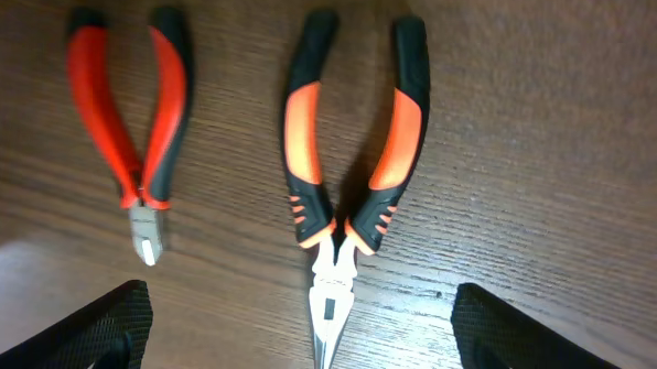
From the fingertips, the distance to the pliers at (143, 177) comes to 9.6 cm.
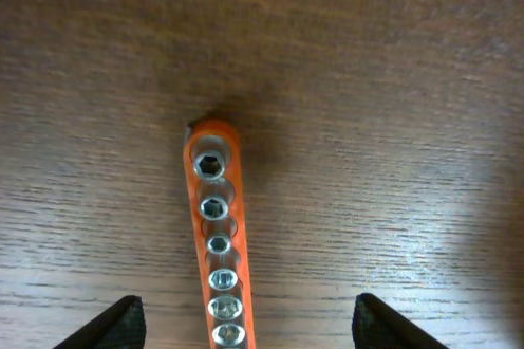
From the fingertips, the distance to the orange socket rail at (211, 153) comes to 4.5 cm.
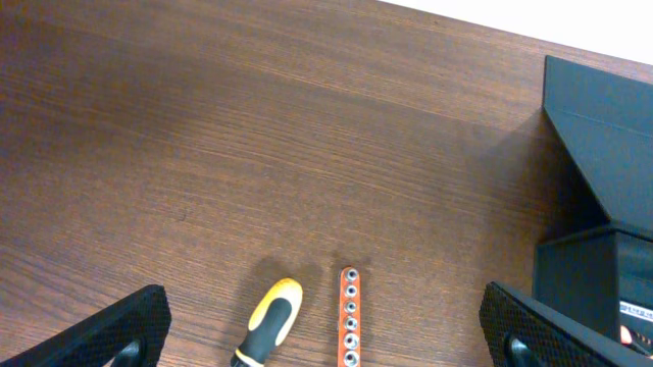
From the fingertips, the distance to the orange socket rail comes to 18.2 cm.
